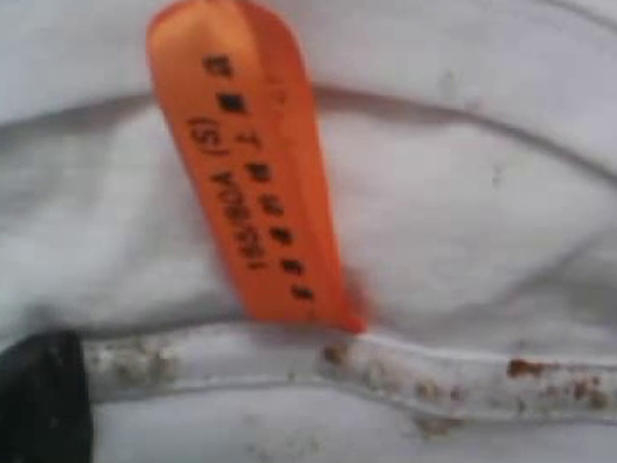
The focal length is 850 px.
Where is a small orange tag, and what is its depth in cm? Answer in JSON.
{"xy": [236, 97], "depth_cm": 9.6}
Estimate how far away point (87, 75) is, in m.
0.11
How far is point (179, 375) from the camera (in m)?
0.12
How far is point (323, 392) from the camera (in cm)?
12.6
